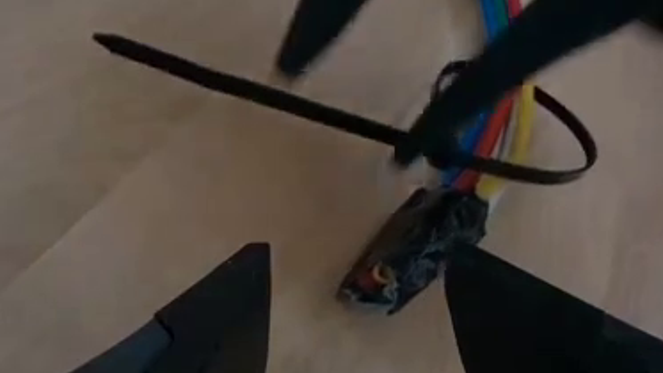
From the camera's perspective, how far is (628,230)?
0.678 feet

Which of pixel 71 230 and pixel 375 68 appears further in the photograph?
pixel 375 68

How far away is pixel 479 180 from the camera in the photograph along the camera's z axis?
0.535 feet

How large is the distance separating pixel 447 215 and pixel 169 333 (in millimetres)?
89

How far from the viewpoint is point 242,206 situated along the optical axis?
0.448 ft

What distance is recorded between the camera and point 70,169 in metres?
0.120

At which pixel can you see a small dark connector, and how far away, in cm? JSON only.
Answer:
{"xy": [413, 251], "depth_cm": 13.7}

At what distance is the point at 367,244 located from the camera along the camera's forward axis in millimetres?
149

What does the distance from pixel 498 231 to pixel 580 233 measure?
0.037 metres

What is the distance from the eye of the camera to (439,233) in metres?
0.141

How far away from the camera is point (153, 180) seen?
0.422 ft

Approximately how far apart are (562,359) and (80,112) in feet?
0.356

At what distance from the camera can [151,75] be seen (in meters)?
0.141

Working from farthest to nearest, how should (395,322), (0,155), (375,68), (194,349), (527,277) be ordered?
(375,68) → (395,322) → (0,155) → (527,277) → (194,349)

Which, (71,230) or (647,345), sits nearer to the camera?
(647,345)

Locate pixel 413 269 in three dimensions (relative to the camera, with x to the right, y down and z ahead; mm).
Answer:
(19, 19, 136)

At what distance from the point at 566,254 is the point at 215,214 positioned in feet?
0.374

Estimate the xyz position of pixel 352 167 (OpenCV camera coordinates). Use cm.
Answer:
(0.6, -0.5, 15.9)

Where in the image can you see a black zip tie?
[534,162]
